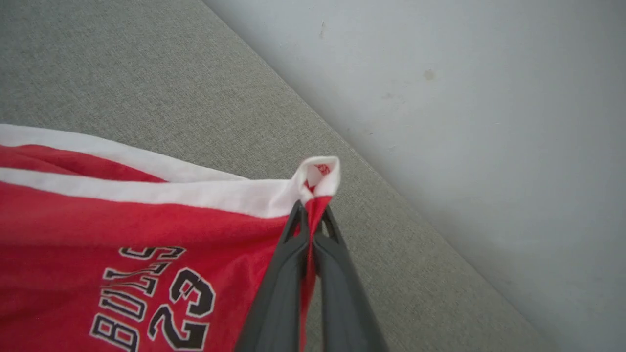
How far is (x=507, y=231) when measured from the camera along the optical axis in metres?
0.258

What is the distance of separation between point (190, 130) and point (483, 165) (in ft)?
0.890

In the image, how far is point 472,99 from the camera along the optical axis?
0.698 feet

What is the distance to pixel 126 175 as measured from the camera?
170mm

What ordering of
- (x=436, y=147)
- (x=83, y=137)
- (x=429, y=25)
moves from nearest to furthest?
1. (x=83, y=137)
2. (x=429, y=25)
3. (x=436, y=147)

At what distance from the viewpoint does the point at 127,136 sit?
0.174 m

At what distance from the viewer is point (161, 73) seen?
208mm

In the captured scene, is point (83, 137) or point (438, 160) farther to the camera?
point (438, 160)

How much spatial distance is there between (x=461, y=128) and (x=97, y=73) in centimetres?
32.7

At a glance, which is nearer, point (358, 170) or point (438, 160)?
point (358, 170)

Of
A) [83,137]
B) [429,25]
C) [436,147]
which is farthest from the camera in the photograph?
[436,147]

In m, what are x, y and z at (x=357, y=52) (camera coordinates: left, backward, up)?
(-0.049, -0.270, 0.159)

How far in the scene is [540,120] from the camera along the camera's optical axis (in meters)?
0.186

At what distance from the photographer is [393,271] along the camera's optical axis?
0.172 m

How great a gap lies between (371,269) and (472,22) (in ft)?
0.669

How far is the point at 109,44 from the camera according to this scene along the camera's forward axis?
0.212 metres

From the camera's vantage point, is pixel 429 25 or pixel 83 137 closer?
pixel 83 137

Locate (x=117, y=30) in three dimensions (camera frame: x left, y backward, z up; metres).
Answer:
(0.188, -0.223, 0.157)

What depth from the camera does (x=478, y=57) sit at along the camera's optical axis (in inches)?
7.61

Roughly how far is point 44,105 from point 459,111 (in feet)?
1.118

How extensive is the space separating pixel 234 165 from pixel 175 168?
0.041 metres

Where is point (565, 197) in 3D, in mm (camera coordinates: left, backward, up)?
(-218, -202, -3)

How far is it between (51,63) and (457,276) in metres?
0.368
